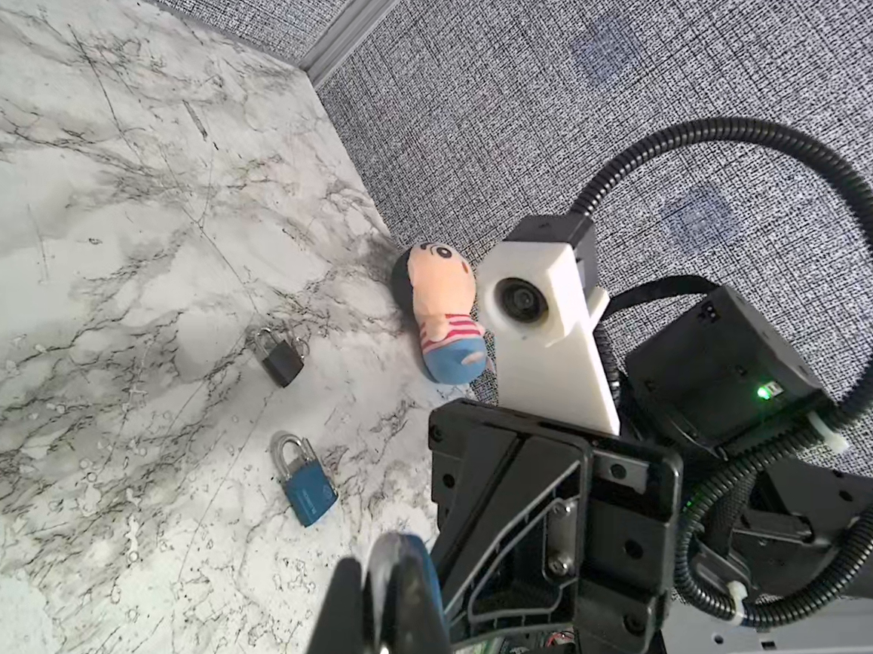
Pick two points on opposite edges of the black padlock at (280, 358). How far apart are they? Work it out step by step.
Real span ≈ 5.0 cm
Opposite edges: (260, 330), (294, 377)
Span in pixels = √((294 - 260)² + (377 - 330)²) = 58 px
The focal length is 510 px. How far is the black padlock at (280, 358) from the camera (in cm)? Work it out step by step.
Distance = focal length · real span / span in pixels = 510 · 5.0 / 58 = 44.0 cm
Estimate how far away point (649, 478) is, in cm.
19.3
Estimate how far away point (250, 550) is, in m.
0.33
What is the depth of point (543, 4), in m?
0.68
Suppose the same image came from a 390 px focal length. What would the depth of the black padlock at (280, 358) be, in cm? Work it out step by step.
Distance = focal length · real span / span in pixels = 390 · 5.0 / 58 = 33.6 cm
